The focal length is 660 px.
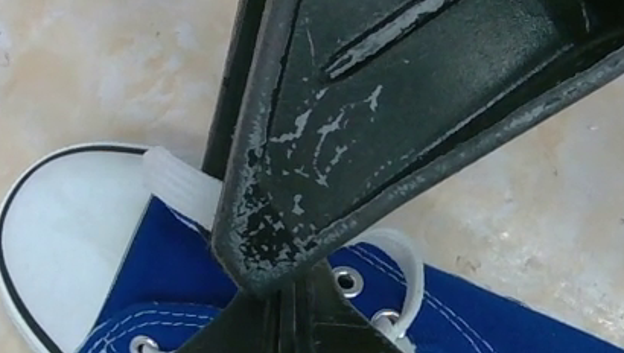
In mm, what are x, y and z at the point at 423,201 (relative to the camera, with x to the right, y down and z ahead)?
(41, 9, 243)

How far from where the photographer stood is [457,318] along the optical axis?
173 millimetres

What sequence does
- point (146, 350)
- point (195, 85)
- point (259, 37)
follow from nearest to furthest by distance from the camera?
point (259, 37), point (146, 350), point (195, 85)

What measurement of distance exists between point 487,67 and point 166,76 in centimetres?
18.5

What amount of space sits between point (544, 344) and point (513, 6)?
4.04 inches

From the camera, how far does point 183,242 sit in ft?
0.66

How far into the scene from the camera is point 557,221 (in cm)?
23.8

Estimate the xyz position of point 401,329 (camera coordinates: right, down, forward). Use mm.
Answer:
(22, 38, 163)

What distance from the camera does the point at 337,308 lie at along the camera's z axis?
10.6cm

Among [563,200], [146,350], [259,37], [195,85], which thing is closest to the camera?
[259,37]

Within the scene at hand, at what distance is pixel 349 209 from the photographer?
0.10 meters

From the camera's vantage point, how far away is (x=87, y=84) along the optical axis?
26.9cm

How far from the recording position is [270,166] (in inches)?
3.91

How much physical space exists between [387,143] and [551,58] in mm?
31

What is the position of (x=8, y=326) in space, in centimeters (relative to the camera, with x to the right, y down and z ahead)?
(-11.2, 5.6, 23.9)

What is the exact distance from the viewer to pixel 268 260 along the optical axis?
0.10m

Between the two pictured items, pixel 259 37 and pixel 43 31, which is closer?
pixel 259 37

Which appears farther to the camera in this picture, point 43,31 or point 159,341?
point 43,31

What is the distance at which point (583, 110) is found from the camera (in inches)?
9.87

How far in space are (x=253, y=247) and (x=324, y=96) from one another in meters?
0.03

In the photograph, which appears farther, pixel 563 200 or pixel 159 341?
pixel 563 200

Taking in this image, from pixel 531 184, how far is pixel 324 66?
16.3cm
